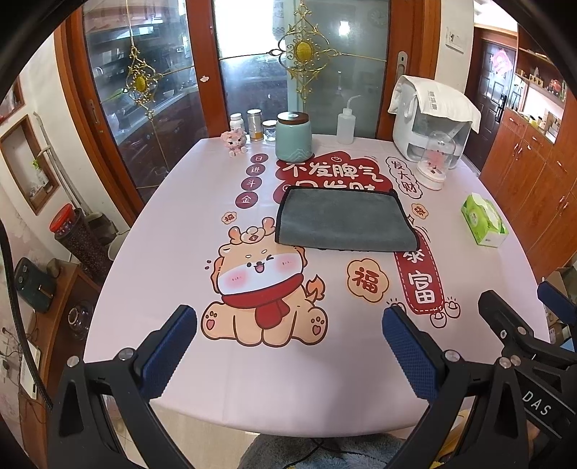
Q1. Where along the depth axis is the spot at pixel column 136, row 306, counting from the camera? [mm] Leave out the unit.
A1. 358

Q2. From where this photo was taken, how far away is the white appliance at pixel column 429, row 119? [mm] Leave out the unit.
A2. 515

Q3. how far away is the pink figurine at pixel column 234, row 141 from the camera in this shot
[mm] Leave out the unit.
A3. 649

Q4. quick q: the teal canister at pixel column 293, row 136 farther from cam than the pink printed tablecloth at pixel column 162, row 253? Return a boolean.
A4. True

